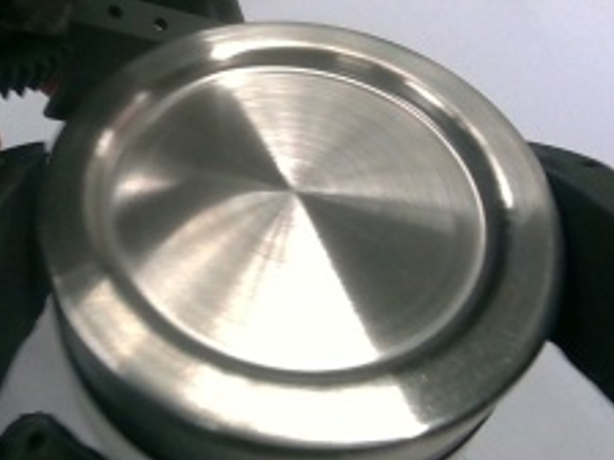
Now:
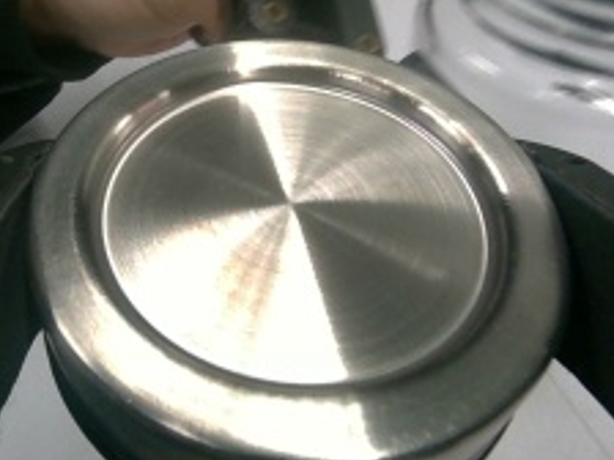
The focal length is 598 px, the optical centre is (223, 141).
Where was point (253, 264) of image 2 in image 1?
moved
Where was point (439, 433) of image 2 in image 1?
on the gripper
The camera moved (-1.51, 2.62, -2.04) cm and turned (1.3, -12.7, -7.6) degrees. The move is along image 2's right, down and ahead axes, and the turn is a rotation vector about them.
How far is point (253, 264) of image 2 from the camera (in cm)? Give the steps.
In image 1: it moved, so can't triangulate
Depth ≈ 7.1 cm
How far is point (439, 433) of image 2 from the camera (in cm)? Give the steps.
In image 1: it moves with the camera, so can't triangulate
Depth ≈ 5.8 cm
